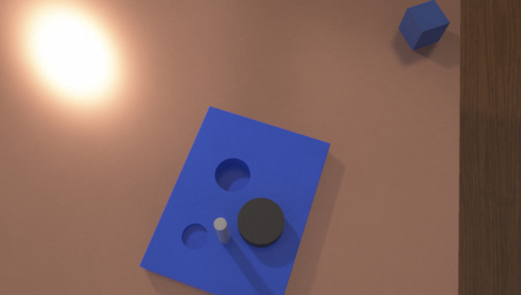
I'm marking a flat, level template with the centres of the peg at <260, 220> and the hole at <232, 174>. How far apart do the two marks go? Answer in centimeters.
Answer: approx. 6.0 centimetres
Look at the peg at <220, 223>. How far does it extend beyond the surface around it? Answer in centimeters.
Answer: approx. 5.7 centimetres
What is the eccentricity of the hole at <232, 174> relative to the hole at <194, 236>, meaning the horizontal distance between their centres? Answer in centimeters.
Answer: approx. 7.3 centimetres
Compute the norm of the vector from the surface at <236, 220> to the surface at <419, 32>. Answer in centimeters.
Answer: approx. 30.7 centimetres
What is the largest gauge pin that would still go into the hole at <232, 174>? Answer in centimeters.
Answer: approx. 3.7 centimetres
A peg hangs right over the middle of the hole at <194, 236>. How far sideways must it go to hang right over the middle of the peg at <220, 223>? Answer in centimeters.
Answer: approx. 2.9 centimetres
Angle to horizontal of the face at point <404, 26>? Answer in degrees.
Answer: approx. 90°
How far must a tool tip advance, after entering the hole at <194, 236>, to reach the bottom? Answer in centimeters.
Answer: approx. 0.6 centimetres
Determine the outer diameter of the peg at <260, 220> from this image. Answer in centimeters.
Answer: approx. 4.5 centimetres
